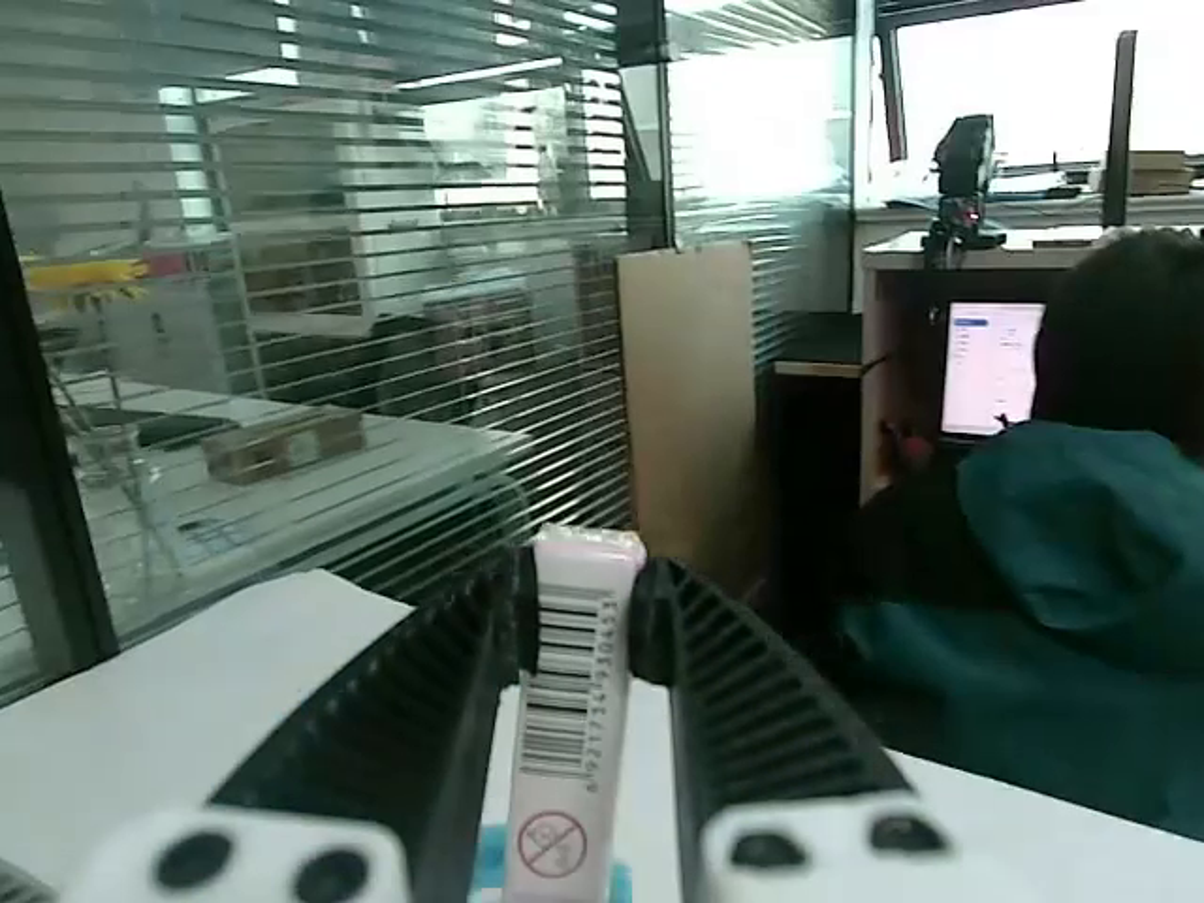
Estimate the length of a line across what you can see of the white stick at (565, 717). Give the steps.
True size ≈ 1.7 cm
Edges: (517, 713), (624, 723)
Size in pixels = √((624 − 517)² + (723 − 713)²) = 107 px
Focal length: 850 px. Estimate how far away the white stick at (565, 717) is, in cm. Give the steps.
Distance = focal length × true size / size in pixels = 850 × 1.7 / 107 = 13.5 cm
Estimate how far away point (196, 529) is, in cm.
71.3
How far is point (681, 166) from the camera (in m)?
1.237
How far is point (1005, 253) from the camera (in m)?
1.132
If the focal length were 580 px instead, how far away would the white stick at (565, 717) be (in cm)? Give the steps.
Distance = focal length × true size / size in pixels = 580 × 1.7 / 107 = 9.2 cm
